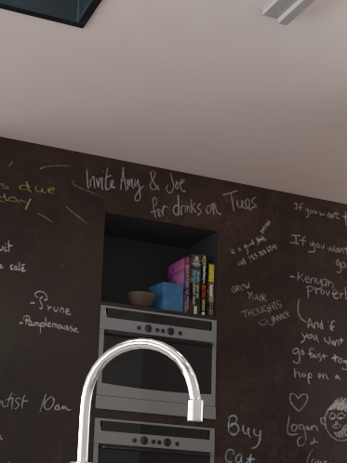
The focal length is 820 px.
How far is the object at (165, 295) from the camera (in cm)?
390.7
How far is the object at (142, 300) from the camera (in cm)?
382.2
